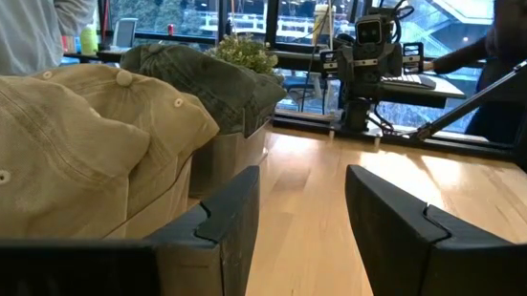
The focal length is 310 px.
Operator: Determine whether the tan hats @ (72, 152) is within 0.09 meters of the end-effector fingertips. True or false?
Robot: false
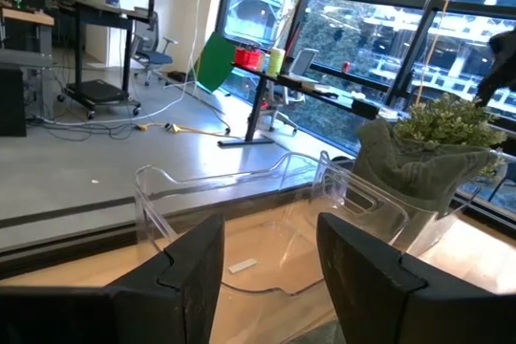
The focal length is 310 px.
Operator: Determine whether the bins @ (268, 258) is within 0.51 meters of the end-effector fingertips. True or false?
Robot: true
